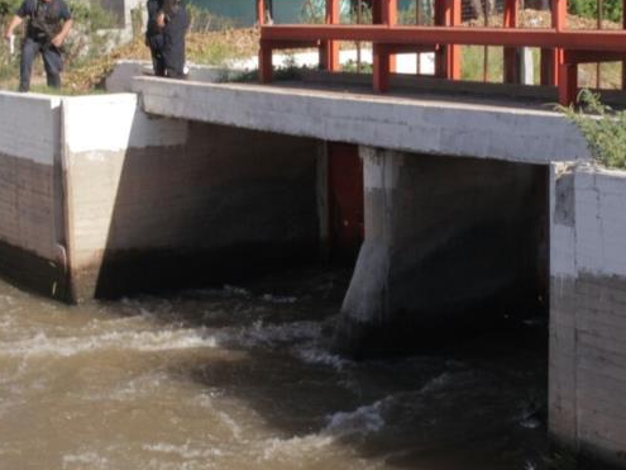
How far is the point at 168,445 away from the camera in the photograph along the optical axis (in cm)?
1067

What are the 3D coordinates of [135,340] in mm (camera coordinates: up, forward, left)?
(-1082, 13632, 1825)

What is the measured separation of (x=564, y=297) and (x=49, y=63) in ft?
32.2

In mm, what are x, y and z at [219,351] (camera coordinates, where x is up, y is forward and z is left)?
(-1166, 13242, 938)

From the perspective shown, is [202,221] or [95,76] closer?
[202,221]

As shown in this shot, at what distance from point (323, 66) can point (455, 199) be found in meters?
3.62

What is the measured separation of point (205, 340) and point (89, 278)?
233cm

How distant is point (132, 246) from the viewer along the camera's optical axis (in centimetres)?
1554

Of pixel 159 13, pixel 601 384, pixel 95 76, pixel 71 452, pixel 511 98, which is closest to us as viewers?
pixel 601 384

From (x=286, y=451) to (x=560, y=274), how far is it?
269cm

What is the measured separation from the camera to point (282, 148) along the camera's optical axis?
54.3 ft

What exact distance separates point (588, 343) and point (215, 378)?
14.4 ft

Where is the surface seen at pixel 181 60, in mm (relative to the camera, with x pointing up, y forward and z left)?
(2094, 15778, 1578)

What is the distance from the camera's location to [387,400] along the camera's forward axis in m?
11.5

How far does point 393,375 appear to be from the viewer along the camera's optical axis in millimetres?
12184

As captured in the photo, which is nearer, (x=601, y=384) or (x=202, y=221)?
(x=601, y=384)

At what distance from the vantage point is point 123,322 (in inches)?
569

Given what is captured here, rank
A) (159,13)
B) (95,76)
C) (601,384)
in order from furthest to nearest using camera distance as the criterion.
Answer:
1. (95,76)
2. (159,13)
3. (601,384)

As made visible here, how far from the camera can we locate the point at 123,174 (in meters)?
15.3

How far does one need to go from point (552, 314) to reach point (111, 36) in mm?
16736

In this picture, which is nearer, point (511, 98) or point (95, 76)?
point (511, 98)

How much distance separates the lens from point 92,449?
10643 mm

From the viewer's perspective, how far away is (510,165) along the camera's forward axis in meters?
13.8
